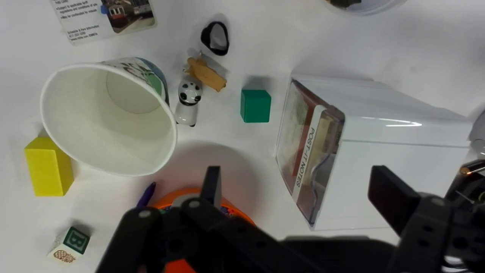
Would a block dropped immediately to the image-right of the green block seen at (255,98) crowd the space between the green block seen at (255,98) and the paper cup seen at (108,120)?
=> no
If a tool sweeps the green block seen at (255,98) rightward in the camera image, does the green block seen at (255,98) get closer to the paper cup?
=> no
